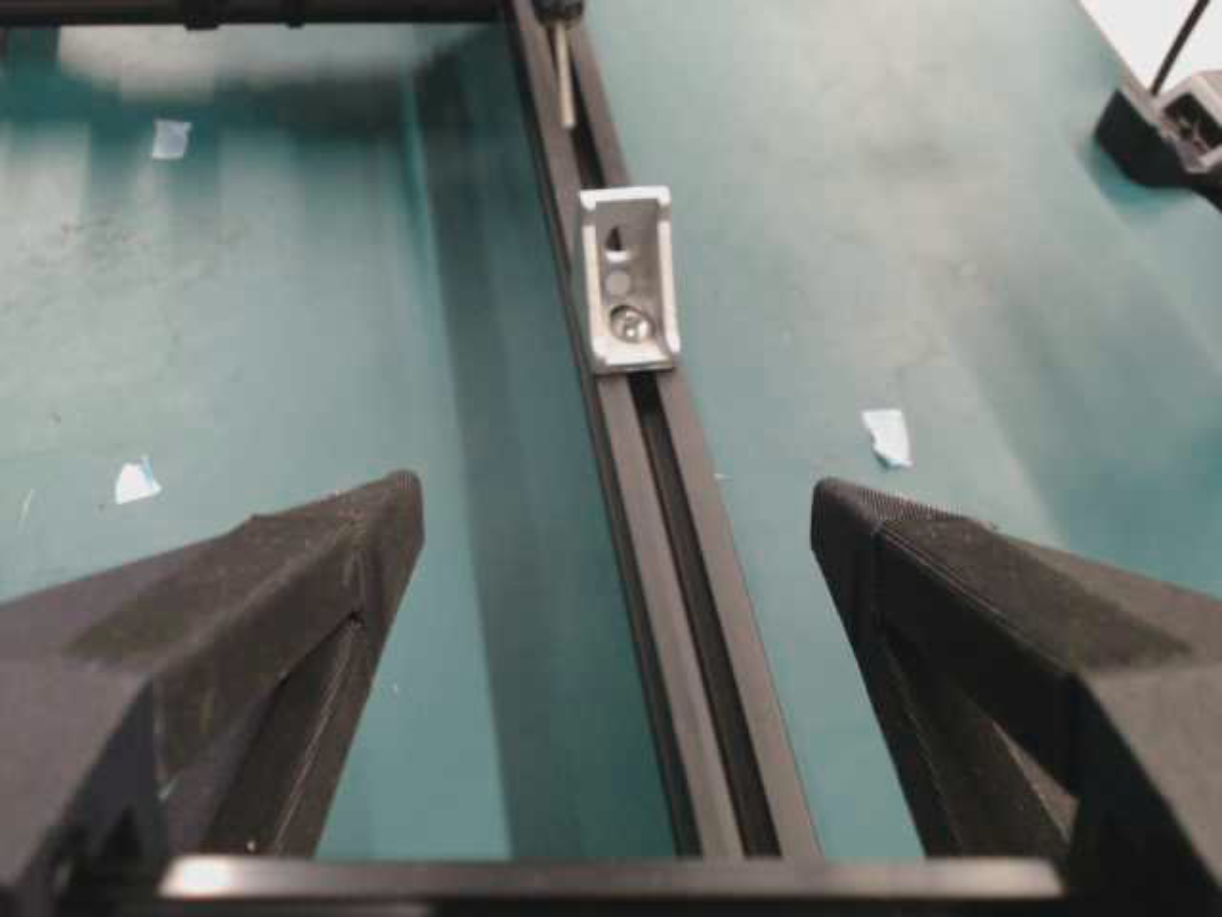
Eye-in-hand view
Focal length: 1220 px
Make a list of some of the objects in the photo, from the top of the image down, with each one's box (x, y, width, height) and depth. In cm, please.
1. white tape piece: [151, 118, 40, 42], 34.7 cm
2. silver metal bracket: [573, 187, 107, 187], 26.2 cm
3. metal screw: [609, 306, 46, 38], 25.8 cm
4. white tape piece: [861, 409, 52, 59], 29.8 cm
5. white tape piece: [115, 457, 47, 47], 27.1 cm

